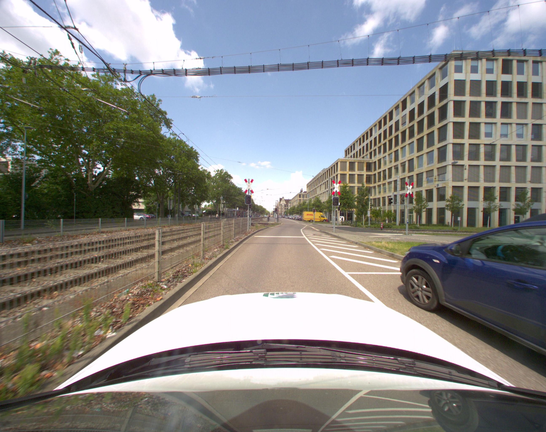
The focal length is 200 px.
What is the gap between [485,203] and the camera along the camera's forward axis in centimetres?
3581

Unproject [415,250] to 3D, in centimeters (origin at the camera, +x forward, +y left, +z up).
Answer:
(352, -238, -60)

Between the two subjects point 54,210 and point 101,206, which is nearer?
point 54,210

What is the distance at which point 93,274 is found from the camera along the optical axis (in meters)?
2.57

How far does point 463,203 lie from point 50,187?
53915mm

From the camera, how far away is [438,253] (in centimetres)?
307

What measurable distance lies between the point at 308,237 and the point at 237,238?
469 cm

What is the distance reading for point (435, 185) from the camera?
38707 mm

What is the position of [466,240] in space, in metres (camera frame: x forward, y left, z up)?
(2.71, -2.51, -0.34)

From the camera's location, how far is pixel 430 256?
3.13m

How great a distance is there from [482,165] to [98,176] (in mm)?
59164

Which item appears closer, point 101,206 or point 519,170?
point 101,206

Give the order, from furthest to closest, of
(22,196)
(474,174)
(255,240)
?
(474,174)
(22,196)
(255,240)

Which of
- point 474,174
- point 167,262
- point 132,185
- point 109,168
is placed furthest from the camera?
point 474,174

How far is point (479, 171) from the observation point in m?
35.9

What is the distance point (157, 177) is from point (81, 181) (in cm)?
1160

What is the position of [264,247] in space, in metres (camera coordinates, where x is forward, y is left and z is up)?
(9.61, 0.60, -1.49)

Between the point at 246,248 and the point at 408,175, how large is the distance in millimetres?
49819

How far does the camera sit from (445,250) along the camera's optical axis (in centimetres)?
281

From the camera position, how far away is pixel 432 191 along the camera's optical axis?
1568 inches

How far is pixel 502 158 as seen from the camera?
36.1m

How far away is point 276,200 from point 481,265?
4411cm

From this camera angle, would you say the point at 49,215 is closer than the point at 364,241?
No
